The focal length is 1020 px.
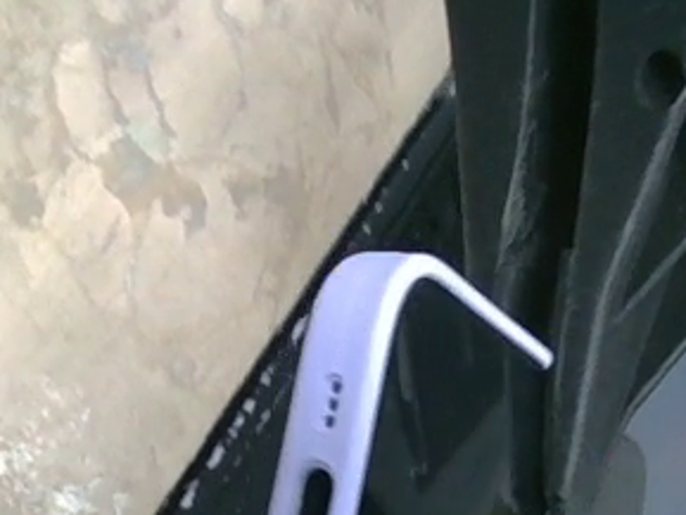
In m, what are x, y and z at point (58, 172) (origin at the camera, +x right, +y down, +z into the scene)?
(-0.099, -0.029, 0.361)

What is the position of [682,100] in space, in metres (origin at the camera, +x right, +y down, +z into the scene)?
(0.056, -0.026, 0.172)

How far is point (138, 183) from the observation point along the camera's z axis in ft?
1.26

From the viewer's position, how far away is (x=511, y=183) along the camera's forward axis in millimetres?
186

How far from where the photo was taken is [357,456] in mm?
121

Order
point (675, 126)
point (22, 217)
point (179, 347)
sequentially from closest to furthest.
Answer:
point (675, 126) < point (22, 217) < point (179, 347)

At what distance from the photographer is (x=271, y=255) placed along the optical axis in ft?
1.38

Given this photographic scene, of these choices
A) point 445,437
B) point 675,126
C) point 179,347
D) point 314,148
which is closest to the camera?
point 445,437

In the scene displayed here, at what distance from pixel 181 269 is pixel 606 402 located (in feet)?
0.75

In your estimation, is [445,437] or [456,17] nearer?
[445,437]

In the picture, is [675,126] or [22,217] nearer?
[675,126]

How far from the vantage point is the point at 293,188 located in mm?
440

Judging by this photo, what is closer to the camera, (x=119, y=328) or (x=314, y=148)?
(x=119, y=328)

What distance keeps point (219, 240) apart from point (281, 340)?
4.7cm

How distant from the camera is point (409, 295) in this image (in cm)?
13.0

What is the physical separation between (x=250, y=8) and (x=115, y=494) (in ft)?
0.71

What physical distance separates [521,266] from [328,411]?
74 mm

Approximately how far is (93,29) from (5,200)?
8.0 centimetres

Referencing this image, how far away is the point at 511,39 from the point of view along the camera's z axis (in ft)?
0.60

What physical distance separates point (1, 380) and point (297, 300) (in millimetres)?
138

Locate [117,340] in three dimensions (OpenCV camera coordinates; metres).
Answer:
(-0.079, 0.030, 0.361)

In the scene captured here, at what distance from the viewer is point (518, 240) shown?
0.19 metres

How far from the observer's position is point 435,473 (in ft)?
0.46
